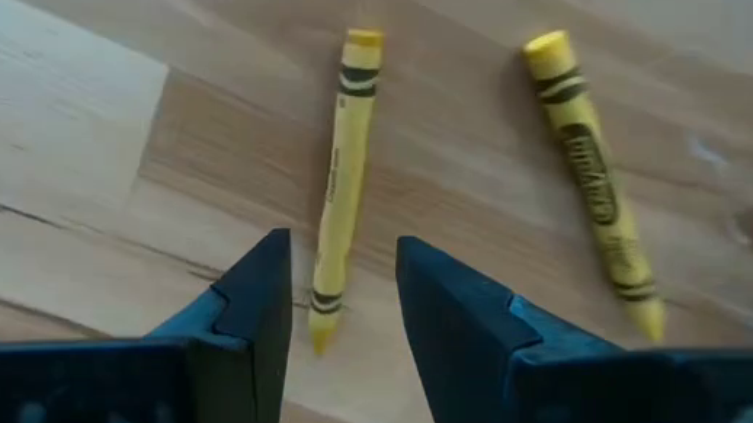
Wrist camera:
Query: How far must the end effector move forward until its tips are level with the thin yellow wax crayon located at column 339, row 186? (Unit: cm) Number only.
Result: 1.5
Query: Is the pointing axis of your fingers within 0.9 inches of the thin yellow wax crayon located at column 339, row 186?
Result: yes
